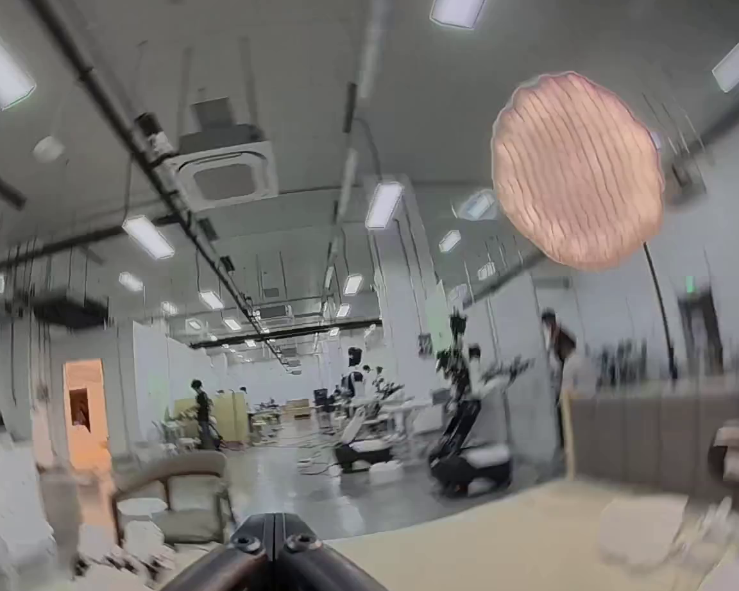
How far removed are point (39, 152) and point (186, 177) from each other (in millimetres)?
1483

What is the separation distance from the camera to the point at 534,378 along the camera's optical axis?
3.138 metres

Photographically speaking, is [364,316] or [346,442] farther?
[364,316]

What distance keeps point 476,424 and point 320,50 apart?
5.175 meters

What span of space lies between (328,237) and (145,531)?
26.948 ft

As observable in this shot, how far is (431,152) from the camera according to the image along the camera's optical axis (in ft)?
21.975

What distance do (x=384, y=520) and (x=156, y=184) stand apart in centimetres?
422.5

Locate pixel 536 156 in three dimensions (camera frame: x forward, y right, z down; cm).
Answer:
(151.5, 77.8, -63.8)

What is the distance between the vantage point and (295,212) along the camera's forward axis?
769.8 centimetres

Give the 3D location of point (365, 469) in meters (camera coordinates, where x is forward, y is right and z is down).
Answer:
(3.947, 0.030, 2.012)

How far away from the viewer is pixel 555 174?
1487mm

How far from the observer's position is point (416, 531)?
1.059 m

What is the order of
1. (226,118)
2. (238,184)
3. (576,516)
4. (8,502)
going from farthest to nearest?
1. (226,118)
2. (238,184)
3. (8,502)
4. (576,516)

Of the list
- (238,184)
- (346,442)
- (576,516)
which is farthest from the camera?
(346,442)

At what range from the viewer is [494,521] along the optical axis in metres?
1.032

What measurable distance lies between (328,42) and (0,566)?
6122 millimetres

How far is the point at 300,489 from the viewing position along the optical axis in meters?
3.552

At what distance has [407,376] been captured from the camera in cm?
636.1

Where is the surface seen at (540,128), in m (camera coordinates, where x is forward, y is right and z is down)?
(1.433, 0.781, -0.742)

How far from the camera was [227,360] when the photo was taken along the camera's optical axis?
294.29 inches

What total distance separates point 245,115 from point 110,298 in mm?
5107

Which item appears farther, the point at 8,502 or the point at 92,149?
the point at 92,149

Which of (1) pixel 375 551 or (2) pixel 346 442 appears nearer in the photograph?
(1) pixel 375 551
